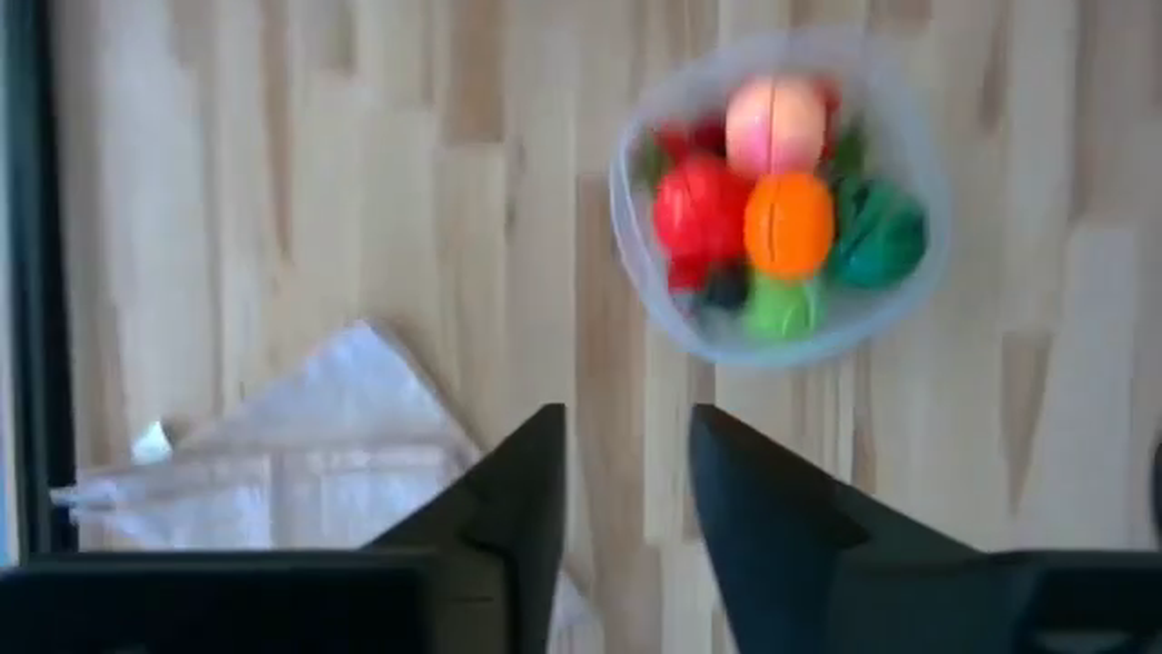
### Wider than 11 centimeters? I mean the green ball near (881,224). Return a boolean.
false

